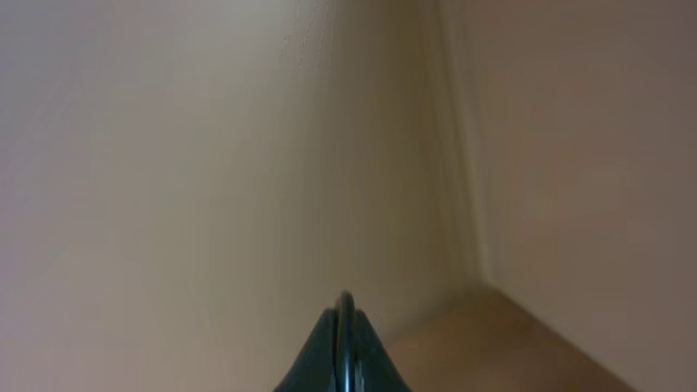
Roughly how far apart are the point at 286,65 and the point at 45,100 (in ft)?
0.816

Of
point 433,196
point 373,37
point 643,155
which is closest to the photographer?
point 643,155

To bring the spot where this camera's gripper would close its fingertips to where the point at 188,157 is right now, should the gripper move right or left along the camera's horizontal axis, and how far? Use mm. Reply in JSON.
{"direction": "left", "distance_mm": 186}

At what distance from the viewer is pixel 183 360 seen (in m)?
0.508

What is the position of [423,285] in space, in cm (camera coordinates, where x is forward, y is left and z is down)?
(62.8, -13.9, 16.2)

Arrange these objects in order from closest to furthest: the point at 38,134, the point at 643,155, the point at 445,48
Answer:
the point at 643,155 → the point at 38,134 → the point at 445,48

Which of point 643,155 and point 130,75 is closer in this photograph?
point 643,155

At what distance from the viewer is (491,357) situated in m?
0.551

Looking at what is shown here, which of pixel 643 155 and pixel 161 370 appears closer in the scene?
pixel 643 155

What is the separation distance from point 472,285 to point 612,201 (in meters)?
0.345

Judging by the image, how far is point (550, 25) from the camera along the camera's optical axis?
1.169 ft

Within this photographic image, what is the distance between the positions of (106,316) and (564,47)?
616 mm

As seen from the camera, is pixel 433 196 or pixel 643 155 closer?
pixel 643 155

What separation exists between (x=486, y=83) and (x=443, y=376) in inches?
17.28

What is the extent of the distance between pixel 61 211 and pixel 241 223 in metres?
0.196

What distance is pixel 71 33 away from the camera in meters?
0.337

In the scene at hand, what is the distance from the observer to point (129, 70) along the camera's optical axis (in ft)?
1.198

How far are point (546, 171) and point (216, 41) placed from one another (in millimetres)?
418

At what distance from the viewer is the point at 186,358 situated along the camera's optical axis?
0.508 m

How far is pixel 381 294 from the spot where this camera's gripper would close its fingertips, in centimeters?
52.7

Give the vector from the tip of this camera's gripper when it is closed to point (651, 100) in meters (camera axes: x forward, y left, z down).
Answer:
(0.207, -0.264, -0.116)

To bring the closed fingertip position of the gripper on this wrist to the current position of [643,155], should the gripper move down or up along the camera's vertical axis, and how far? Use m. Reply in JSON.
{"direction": "up", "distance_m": 0.072}

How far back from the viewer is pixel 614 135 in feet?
1.123

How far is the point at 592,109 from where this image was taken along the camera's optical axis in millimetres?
351

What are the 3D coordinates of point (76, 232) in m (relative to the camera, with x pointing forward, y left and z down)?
(0.402, 0.309, 0.043)

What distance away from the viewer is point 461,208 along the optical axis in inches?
23.76

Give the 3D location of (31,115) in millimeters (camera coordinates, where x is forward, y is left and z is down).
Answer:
(349, 313, -79)
